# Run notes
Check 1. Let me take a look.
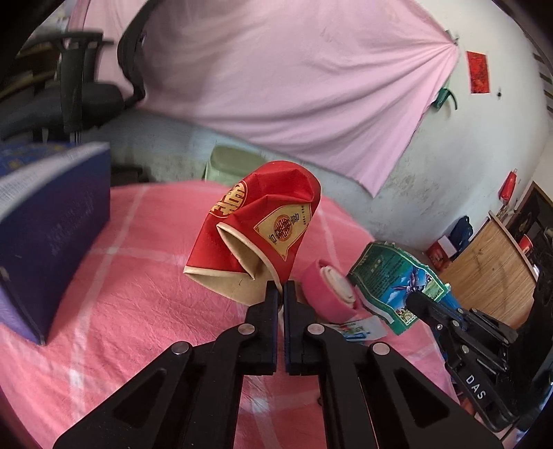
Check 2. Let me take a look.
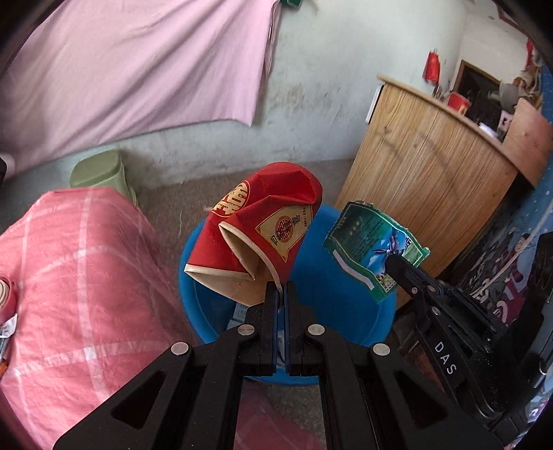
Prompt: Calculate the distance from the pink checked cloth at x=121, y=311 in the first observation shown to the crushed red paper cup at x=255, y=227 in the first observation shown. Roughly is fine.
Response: Somewhere around 10 centimetres.

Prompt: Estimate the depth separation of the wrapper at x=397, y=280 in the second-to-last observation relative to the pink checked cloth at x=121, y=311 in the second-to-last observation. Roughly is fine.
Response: Just about 6 centimetres.

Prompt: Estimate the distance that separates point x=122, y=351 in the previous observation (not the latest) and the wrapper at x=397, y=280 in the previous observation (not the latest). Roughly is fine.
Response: It's about 20 centimetres.

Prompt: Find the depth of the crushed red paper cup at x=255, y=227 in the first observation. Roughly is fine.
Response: 11 centimetres, roughly.

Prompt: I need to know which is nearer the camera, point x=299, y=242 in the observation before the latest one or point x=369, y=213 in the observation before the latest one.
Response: Point x=299, y=242 in the observation before the latest one is nearer.

